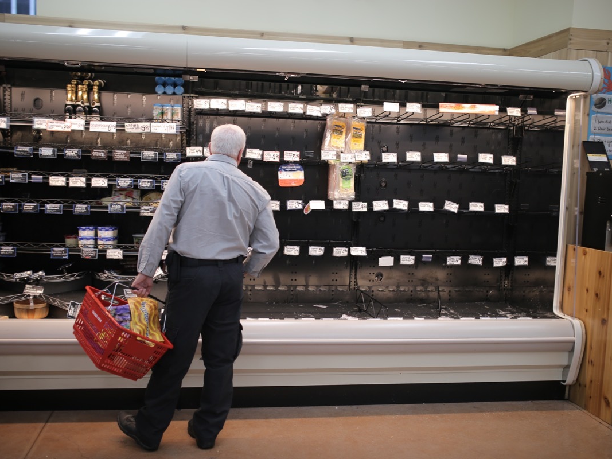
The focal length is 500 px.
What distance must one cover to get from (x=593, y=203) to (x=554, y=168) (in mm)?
943

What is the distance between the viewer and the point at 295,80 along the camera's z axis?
408cm

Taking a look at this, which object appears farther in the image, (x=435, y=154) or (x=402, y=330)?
(x=435, y=154)

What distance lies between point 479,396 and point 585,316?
0.95 metres

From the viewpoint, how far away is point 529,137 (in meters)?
4.50

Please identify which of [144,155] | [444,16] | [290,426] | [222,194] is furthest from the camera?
[444,16]

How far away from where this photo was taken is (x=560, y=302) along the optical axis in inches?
150

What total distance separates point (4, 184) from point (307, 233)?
8.39ft

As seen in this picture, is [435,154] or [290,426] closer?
[290,426]

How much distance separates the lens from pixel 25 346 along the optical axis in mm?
3071

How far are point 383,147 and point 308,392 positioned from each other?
2.17m

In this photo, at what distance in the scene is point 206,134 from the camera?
4215mm

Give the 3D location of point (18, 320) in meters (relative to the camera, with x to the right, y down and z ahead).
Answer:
(-1.79, 0.57, 3.12)

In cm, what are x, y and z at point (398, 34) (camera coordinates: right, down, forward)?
(84, -177, 454)

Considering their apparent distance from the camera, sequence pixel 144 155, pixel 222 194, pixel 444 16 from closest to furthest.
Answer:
pixel 222 194, pixel 144 155, pixel 444 16

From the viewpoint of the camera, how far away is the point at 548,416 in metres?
3.44

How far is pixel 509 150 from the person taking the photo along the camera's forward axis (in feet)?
14.9

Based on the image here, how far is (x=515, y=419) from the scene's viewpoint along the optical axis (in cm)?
338

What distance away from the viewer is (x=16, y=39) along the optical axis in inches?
119

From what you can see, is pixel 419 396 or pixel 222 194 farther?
pixel 419 396

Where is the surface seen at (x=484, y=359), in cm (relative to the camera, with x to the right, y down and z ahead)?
(124, 90, 347)

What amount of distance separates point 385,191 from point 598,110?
1.78 meters

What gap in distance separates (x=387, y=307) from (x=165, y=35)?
2.66 metres
